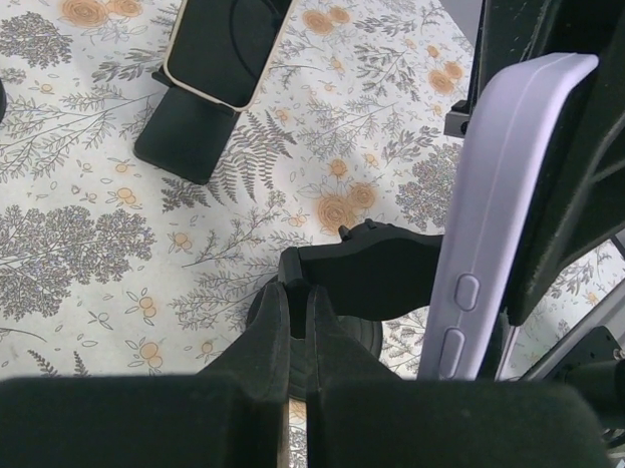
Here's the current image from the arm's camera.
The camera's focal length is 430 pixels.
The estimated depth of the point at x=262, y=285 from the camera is 37 centimetres.
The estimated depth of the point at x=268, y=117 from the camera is 45 centimetres.
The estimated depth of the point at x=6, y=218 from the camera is 32 centimetres.
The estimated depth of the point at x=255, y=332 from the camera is 10 centimetres.
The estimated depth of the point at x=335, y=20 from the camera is 55 centimetres.
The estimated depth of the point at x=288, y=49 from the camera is 50 centimetres.
